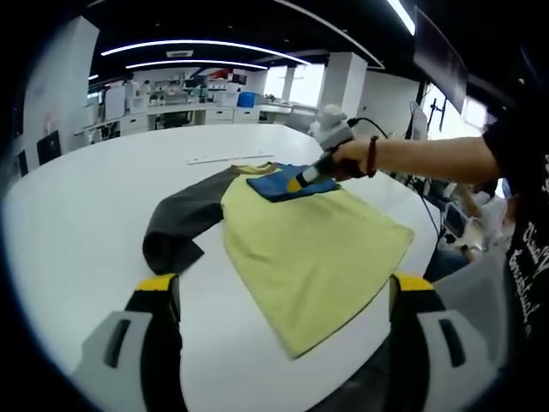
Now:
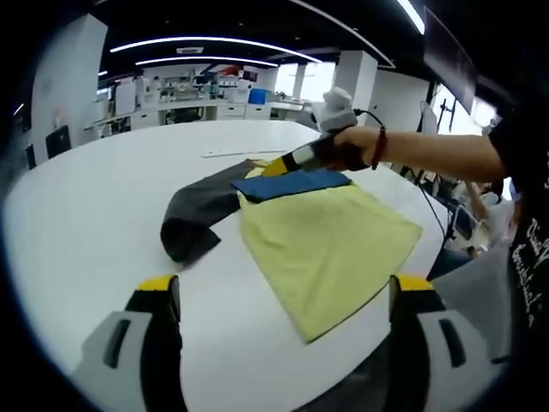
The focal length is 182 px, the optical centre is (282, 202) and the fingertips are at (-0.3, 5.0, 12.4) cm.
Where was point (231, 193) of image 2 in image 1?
[214, 203]
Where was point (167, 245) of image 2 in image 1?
[149, 258]
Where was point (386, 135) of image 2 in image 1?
[376, 145]
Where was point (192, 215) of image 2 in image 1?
[175, 226]
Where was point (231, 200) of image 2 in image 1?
[214, 210]
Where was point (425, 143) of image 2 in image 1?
[418, 150]
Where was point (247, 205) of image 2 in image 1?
[231, 215]
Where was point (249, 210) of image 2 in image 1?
[233, 221]
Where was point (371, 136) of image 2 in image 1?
[364, 148]
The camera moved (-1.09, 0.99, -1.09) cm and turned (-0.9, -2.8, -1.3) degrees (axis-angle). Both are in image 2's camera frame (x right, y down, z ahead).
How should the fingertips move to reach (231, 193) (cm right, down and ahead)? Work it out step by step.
Same point in image 1: (214, 203)
Lens distortion: small
Corrected for the turn = (214, 203) rotated by (0.9, 2.8, 1.3) degrees = (224, 199)
Parallax in x = 224 - 231 = -7 px, too small to triangulate
Depth ≈ 33.2 cm
Right of the camera ≈ -9.7 cm
Down from the camera ≈ -1.6 cm
From the fingertips = (right, down, depth) - fingertips = (-9.7, -1.6, 33.2) - (-0.3, 5.0, 12.4) = (-9.4, -6.6, 20.8) cm
Is that point where the fingertips would close? no
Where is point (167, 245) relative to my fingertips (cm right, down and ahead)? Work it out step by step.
Same point in image 1: (149, 258)
Lens distortion: too large to triangulate
Depth ≈ 19.0 cm
Right of the camera ≈ -14.5 cm
Down from the camera ≈ 5.4 cm
From the fingertips = (right, down, depth) - fingertips = (-14.5, 5.4, 19.0) - (-0.3, 5.0, 12.4) = (-14.2, 0.4, 6.6) cm
Is that point where the fingertips would close? no
